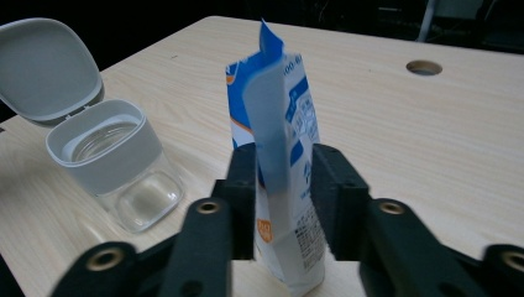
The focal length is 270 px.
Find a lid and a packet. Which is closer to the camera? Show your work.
Lid: at (51, 83), depth ≈ 23.3 cm
Packet: at (272, 109), depth ≈ 9.2 cm
Comparison: 9.2 < 23.3
Closer: packet
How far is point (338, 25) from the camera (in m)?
1.90
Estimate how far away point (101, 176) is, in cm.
20.3
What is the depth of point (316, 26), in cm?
189.9
